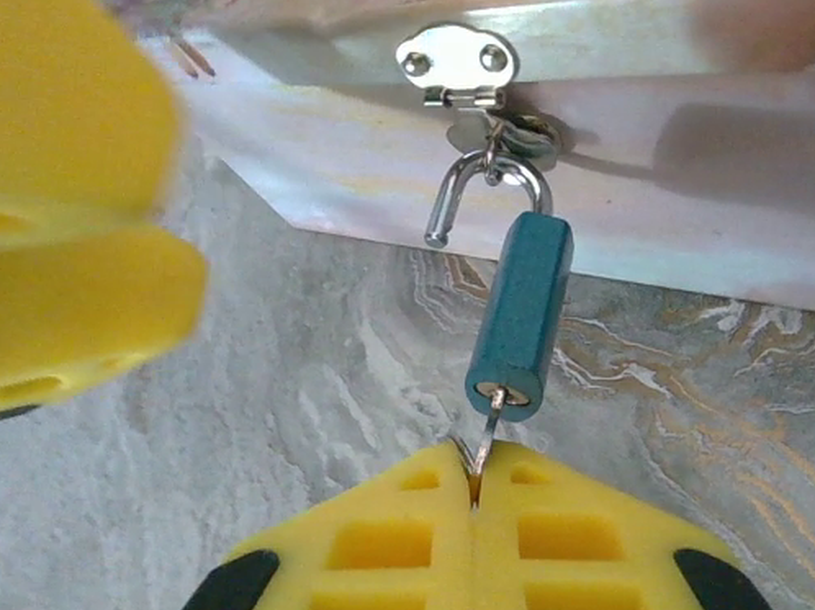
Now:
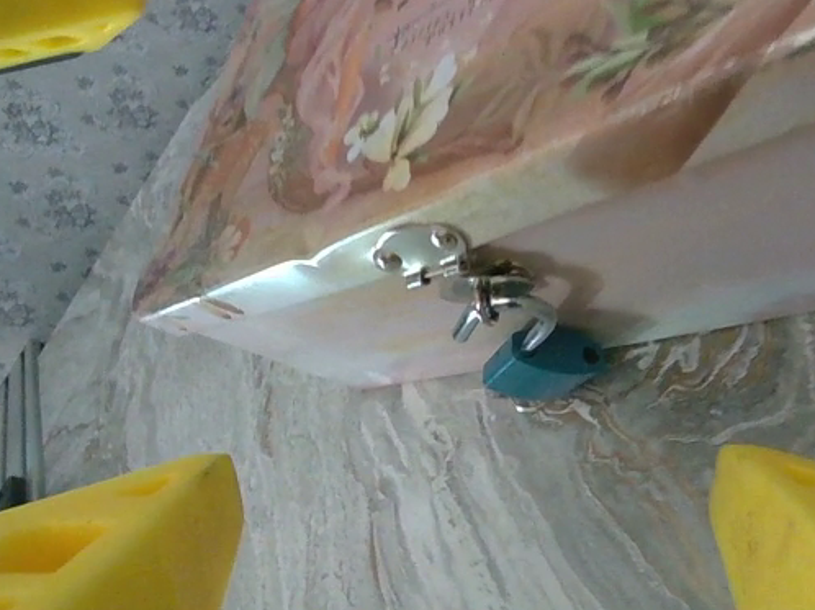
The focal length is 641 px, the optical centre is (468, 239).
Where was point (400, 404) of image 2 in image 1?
[362, 369]
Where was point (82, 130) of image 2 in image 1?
out of view
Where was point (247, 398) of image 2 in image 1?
hidden
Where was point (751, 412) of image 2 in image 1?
out of view
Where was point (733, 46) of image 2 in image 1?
moved
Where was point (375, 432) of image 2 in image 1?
[322, 402]
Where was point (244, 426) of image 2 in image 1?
[102, 394]
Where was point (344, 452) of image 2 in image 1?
[270, 427]
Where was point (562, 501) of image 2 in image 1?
[620, 485]
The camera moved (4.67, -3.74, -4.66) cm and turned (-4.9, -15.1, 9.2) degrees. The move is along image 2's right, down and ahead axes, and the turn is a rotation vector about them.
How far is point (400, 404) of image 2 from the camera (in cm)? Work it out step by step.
Same point in image 1: (362, 369)
Lens distortion: small
Corrected for the turn = (362, 369) rotated by (4.9, 15.1, -9.2) degrees = (549, 314)
Disparity in x = 549 − 400 = 149 px
Pixels from centre = 549 − 468 = 81 px
Depth = (focal length × move right − pixels from centre × move ahead) / disparity = (641 × 4.67 − 81 × (-4.66)) / 149 = (2993.47 − (-377.46)) / 149 = 3370.93 / 149 = 22.6 cm
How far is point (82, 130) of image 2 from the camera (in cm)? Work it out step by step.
Same point in image 1: out of view, so can't triangulate
Depth ≈ 61.0 cm
